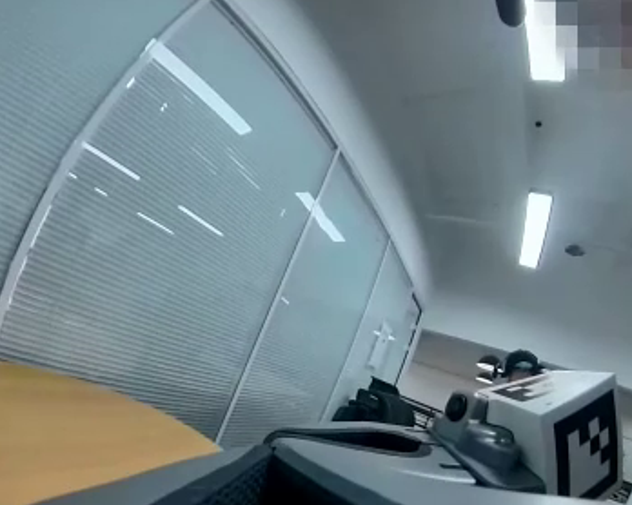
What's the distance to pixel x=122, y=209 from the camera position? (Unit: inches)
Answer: Pixel x=122, y=209 sits about 32.4in away.
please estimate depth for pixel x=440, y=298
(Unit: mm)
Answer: Looks like 4166mm.
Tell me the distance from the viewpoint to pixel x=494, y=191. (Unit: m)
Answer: Close to 2.991m.
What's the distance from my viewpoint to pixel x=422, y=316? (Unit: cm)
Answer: Depth: 411.5cm.
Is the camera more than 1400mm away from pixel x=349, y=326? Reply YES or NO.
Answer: YES
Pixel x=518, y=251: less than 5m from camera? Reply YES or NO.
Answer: YES
